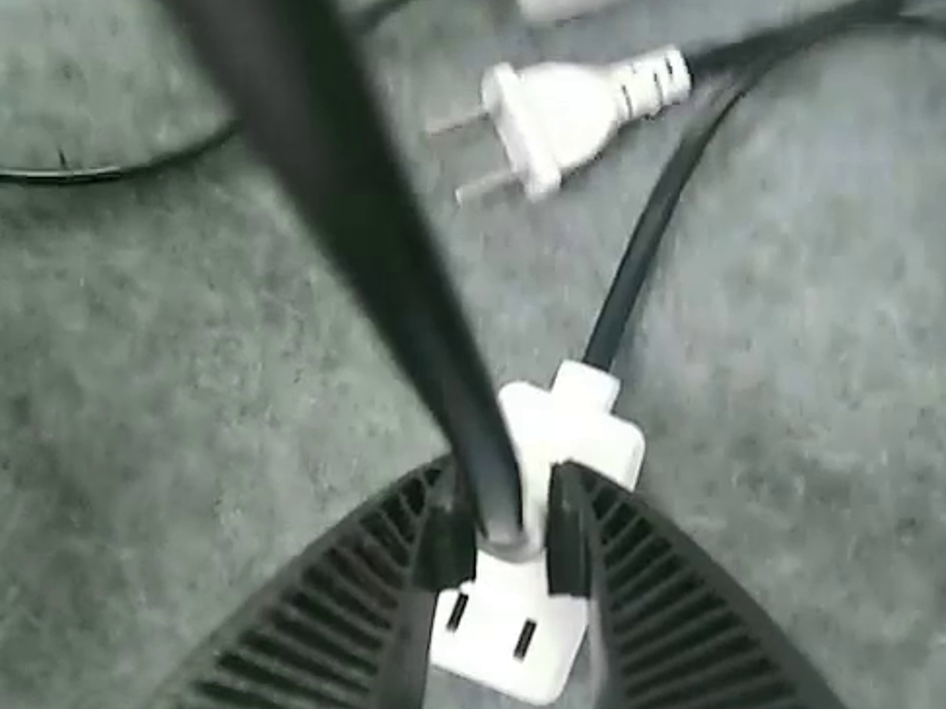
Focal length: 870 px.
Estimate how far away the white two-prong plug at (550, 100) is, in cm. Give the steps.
True span: about 2.0 cm
Opposite edges: (528, 69), (592, 159)
Apparent span = sqrt((592 - 528)^2 + (159 - 69)^2) = 110 px
Distance from the camera = focal length * true span / apparent span = 870 * 2.0 / 110 = 15.8 cm
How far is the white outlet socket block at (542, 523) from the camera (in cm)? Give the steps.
True span: about 5.7 cm
Opposite edges: (494, 689), (588, 368)
Apparent span = sqrt((588 - 494)^2 + (689 - 368)^2) = 334 px
Distance from the camera = focal length * true span / apparent span = 870 * 5.7 / 334 = 14.8 cm
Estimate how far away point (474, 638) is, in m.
0.15
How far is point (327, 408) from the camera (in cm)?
16.1
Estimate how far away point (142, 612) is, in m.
0.16
